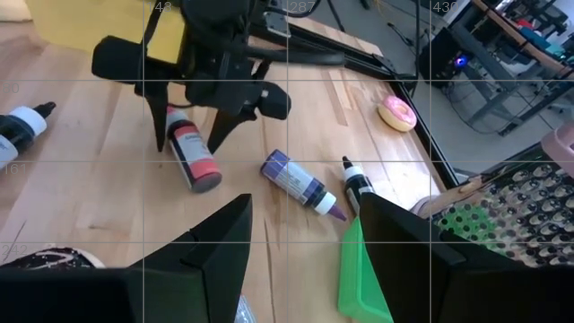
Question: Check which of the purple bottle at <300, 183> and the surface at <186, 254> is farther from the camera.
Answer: The purple bottle at <300, 183>.

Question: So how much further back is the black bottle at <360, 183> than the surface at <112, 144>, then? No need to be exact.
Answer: About 82 mm.

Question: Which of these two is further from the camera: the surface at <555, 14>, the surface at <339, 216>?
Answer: The surface at <555, 14>.

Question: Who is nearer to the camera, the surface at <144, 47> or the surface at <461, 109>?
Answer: The surface at <144, 47>.

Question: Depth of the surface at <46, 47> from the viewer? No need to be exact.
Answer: About 349 mm.

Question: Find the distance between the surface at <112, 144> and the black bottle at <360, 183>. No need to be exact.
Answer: About 300 mm.

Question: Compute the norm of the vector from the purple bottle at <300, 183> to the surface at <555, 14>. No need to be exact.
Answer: About 4244 mm.

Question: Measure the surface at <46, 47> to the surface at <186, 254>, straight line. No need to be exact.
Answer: About 423 mm.

